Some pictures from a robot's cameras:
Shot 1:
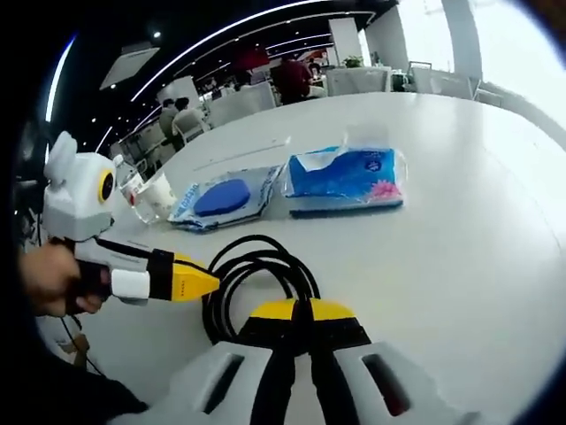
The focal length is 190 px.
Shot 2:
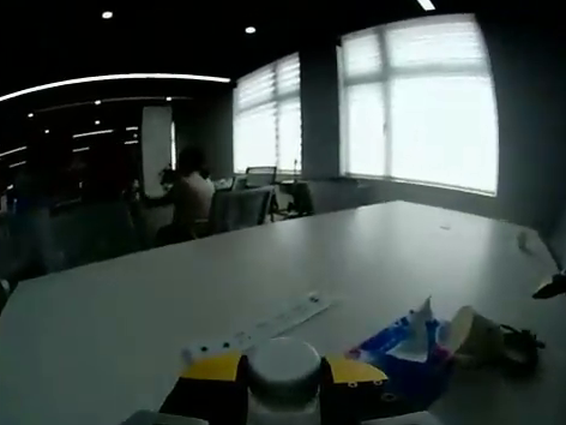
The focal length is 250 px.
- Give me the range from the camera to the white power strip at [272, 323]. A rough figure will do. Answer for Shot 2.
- Around 39 centimetres.
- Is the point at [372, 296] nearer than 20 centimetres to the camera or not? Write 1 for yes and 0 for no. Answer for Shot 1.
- 1
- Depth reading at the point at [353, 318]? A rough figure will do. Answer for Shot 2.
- It's roughly 38 centimetres from the lens.
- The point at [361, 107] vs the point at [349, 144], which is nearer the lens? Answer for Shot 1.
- The point at [349, 144] is closer.
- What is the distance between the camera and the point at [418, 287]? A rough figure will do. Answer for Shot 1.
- Maybe 13 centimetres.
